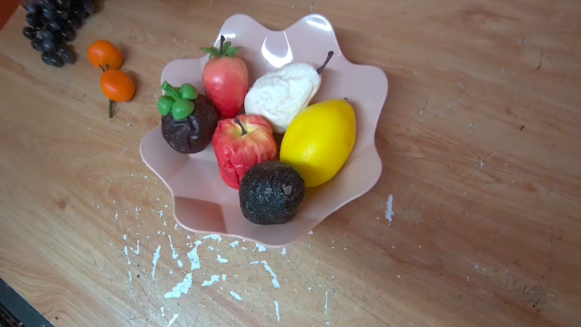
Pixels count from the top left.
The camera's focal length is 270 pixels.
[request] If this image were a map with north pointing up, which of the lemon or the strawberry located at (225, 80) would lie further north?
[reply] the strawberry
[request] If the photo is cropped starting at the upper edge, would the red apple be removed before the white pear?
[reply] no
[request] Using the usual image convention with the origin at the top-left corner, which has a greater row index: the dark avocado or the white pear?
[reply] the dark avocado
